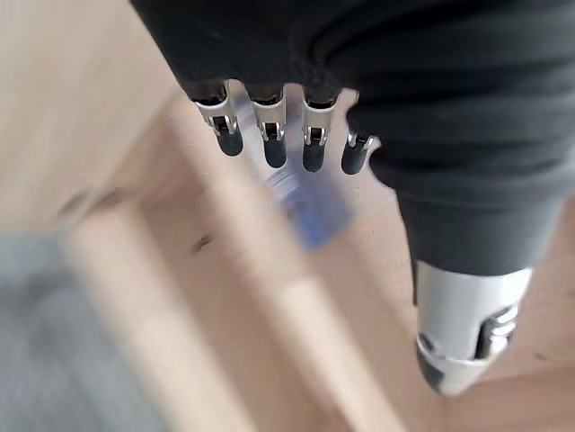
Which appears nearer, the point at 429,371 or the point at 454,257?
the point at 454,257

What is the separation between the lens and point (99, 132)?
1.377ft

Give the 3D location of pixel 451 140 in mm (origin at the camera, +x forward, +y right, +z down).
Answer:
(54, 30, -17)

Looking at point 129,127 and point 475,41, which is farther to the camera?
point 129,127

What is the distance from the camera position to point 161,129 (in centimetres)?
46.0

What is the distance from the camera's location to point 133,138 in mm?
456

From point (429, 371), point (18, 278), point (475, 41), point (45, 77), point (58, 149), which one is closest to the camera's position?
point (475, 41)

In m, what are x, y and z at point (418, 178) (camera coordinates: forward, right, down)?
(0.062, 0.027, -0.012)

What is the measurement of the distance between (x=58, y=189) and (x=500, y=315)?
0.626m

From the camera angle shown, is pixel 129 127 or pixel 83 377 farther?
pixel 83 377

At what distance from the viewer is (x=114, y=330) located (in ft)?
2.042

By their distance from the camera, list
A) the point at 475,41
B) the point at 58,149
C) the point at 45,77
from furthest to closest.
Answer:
the point at 58,149 > the point at 45,77 > the point at 475,41

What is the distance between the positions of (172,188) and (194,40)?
622 millimetres

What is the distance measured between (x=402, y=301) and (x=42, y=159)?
0.737 m

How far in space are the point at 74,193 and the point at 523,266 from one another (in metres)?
0.641

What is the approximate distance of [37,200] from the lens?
1.609 ft

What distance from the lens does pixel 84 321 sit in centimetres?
59.7

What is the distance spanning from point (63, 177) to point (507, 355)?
3.010ft

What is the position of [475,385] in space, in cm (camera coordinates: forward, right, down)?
(66.8, 42.4, 35.9)

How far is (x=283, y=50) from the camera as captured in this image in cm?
7.3

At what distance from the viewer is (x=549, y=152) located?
2.02 inches

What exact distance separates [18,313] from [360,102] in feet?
2.361

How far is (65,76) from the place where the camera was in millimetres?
328
